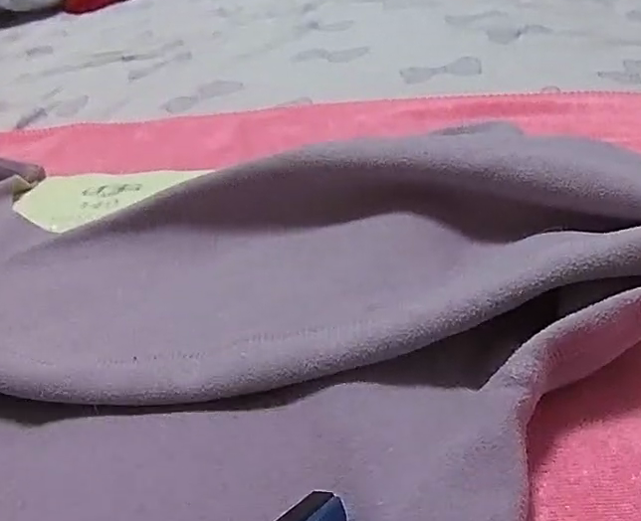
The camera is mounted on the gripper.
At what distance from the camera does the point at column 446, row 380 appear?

It's 16.5 cm away.

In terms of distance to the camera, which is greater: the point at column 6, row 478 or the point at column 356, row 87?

The point at column 356, row 87 is more distant.

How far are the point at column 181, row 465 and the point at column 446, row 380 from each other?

My estimate is 6.2 cm.

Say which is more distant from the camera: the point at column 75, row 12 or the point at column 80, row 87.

That would be the point at column 75, row 12.

